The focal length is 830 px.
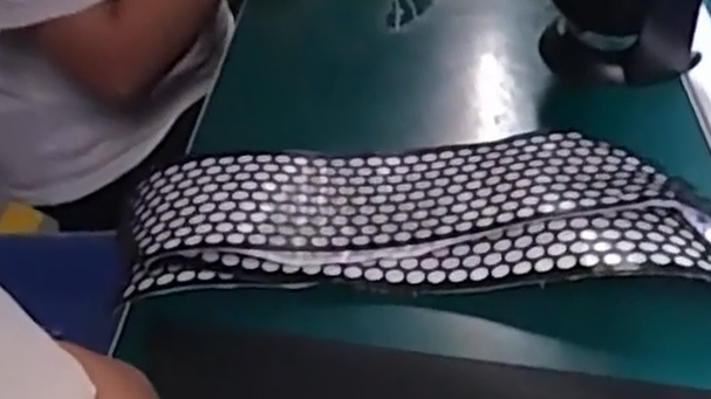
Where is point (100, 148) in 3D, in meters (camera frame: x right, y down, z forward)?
(-0.262, -0.053, 0.860)

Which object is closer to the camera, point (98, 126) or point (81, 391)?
point (81, 391)

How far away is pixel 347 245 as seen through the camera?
0.461m

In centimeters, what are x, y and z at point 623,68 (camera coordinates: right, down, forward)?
(19.3, -9.4, 58.9)

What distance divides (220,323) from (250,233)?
0.052 m

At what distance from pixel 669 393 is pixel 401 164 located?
21.1cm

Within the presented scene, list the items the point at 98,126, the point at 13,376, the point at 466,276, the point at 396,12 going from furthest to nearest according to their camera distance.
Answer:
the point at 98,126
the point at 396,12
the point at 466,276
the point at 13,376

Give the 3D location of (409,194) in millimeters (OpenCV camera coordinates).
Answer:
(32, -3, 493)

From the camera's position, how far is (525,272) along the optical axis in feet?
1.417

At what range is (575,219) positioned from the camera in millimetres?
444

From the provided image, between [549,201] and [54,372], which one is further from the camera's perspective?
[549,201]

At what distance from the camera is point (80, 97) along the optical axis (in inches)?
32.85

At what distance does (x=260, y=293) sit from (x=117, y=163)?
0.462 meters

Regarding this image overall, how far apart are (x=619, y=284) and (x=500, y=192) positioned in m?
0.092

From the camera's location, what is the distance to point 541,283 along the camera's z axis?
42.2cm

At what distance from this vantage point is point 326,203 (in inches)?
19.14

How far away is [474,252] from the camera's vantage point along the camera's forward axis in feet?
1.477

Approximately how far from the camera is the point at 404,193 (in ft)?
1.625

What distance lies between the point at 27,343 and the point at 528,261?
25.1cm

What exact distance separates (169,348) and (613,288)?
0.245 metres

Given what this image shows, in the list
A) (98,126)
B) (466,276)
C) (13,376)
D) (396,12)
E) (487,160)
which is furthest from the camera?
(98,126)

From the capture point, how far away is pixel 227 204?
48.1cm

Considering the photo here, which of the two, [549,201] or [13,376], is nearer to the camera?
[13,376]
